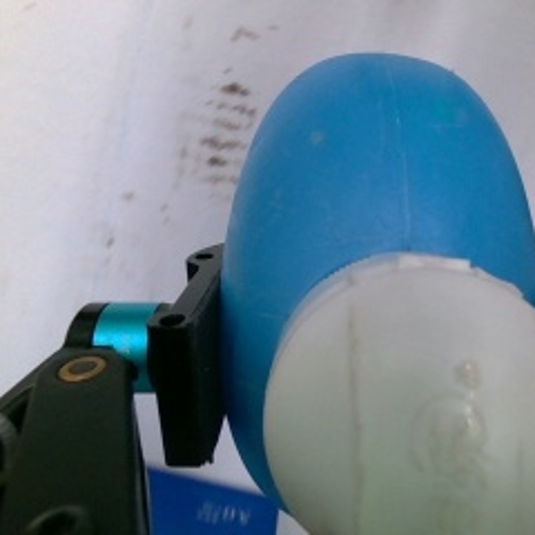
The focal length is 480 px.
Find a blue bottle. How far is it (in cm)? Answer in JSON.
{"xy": [380, 224], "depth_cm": 7.5}
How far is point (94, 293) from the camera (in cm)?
31.6
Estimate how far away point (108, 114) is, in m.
0.300
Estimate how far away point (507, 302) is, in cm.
6.1
